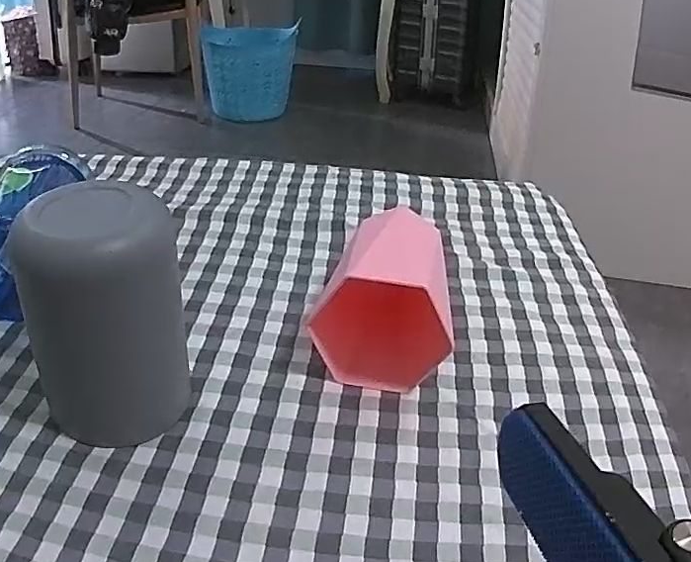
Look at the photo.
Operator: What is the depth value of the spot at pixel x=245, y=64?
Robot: ~193.2 centimeters
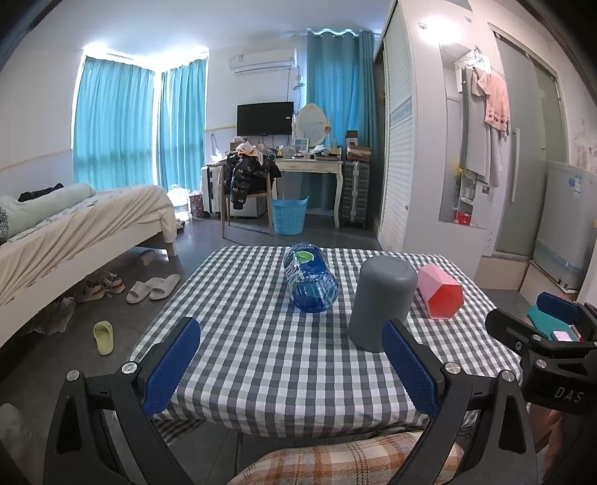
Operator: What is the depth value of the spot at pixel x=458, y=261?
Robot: ~116.3 centimeters
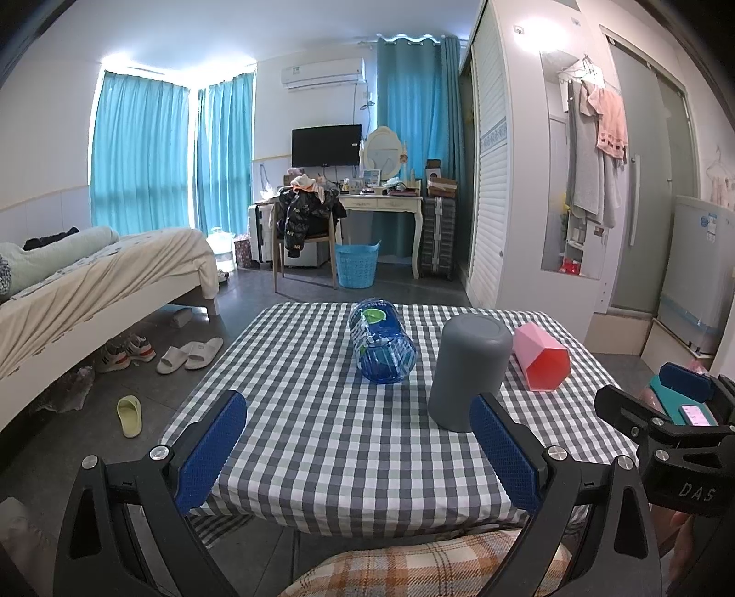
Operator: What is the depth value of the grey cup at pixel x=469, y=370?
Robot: ~22.1 centimeters
